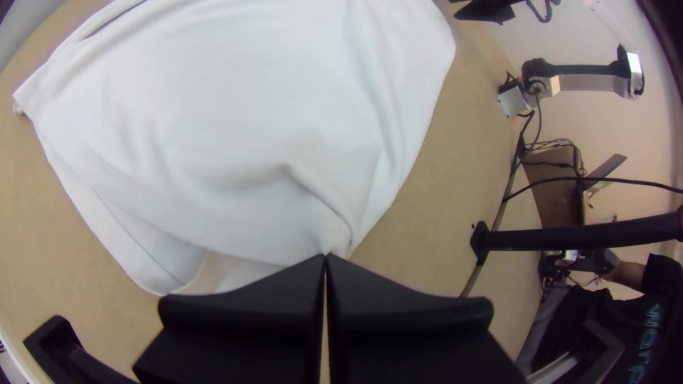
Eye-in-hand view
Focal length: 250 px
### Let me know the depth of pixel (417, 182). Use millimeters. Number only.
267

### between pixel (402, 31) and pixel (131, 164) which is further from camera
pixel (402, 31)

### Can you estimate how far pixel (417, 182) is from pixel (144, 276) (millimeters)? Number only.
290

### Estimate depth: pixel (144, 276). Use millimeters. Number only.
155

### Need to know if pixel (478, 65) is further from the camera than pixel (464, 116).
yep

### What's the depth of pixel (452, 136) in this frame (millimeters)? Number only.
304

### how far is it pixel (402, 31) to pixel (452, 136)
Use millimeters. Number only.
167

